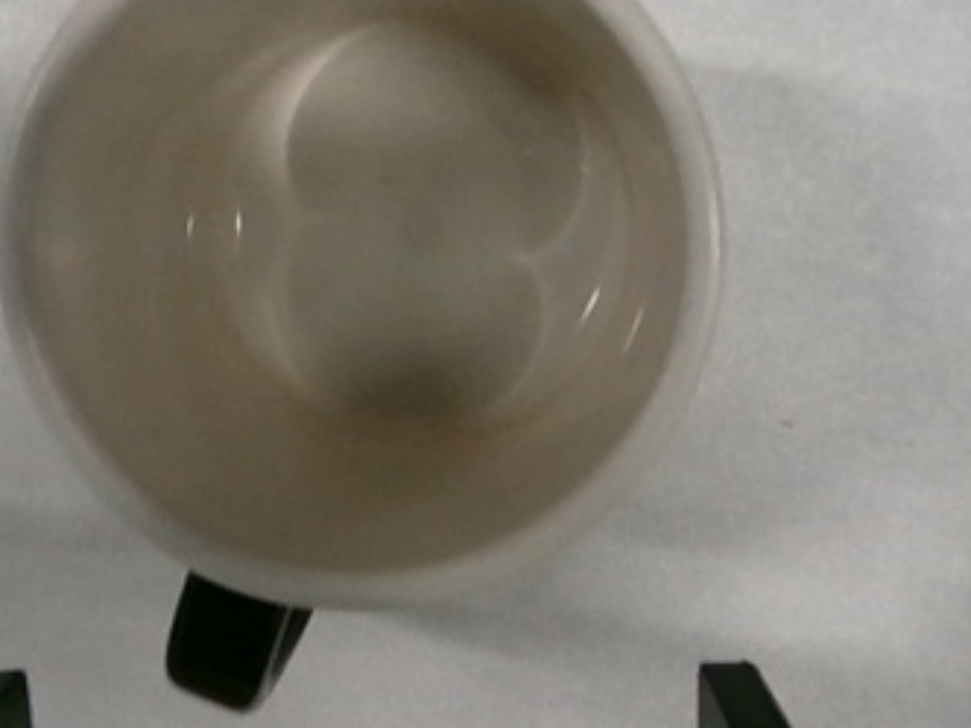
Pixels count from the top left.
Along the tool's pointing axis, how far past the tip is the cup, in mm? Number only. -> 71
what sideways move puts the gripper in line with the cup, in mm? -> left: 5
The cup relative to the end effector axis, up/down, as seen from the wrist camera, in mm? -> up: 58
